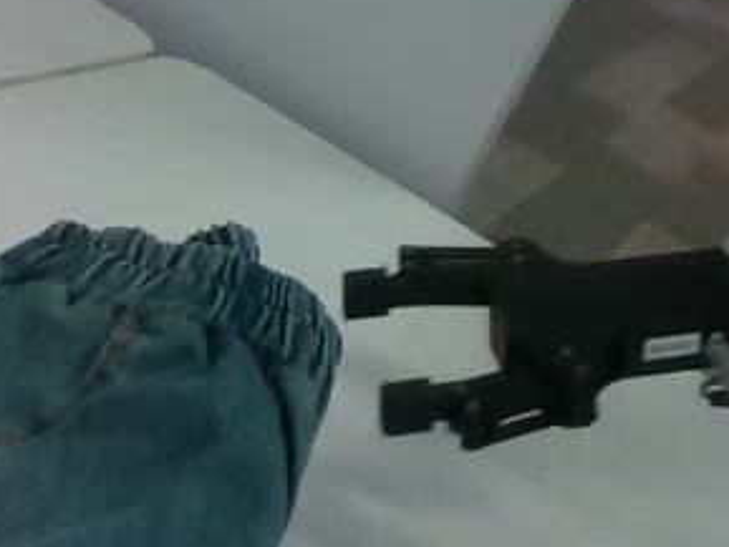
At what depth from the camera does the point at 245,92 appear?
929mm

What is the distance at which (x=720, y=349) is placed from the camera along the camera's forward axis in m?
0.529

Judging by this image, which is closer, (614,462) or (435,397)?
(435,397)

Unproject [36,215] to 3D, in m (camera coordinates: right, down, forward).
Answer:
(-0.142, -0.025, 0.665)

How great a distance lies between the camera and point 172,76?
2.921ft

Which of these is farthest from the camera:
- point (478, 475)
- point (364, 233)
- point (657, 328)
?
point (364, 233)

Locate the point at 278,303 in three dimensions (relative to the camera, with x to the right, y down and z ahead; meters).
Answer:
(-0.034, 0.012, 0.607)

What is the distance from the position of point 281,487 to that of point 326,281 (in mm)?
218

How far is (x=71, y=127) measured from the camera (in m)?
0.765

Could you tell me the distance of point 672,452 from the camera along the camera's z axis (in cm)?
75.2

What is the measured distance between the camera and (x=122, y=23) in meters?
0.928

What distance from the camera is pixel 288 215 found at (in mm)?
790

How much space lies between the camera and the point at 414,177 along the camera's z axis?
0.942 metres

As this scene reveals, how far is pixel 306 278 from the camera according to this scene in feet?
2.413

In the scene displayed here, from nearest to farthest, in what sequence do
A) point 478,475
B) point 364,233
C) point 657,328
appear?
1. point 657,328
2. point 478,475
3. point 364,233

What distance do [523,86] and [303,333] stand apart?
1.210ft

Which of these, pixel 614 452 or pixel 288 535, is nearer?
pixel 288 535

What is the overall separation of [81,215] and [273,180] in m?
0.162

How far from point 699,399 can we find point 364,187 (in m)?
0.220

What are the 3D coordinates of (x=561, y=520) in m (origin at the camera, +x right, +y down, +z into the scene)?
(0.082, 0.103, 0.641)

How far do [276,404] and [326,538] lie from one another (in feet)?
0.175

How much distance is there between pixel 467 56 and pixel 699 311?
41.8 cm

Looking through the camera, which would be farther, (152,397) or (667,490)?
(667,490)
